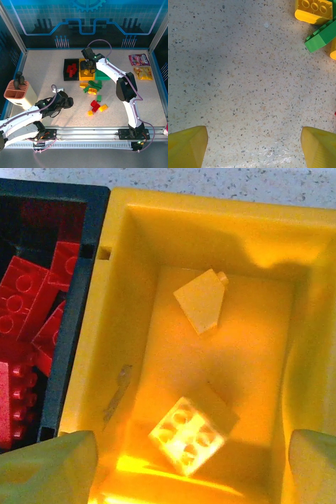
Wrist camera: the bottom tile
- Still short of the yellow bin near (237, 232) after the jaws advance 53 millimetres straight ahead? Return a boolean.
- true
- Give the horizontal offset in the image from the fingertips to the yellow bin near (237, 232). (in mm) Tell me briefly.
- 23 millimetres right to line up with the yellow bin near (237, 232).
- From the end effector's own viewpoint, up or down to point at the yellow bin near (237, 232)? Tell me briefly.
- Shift up, then it points at the yellow bin near (237, 232).
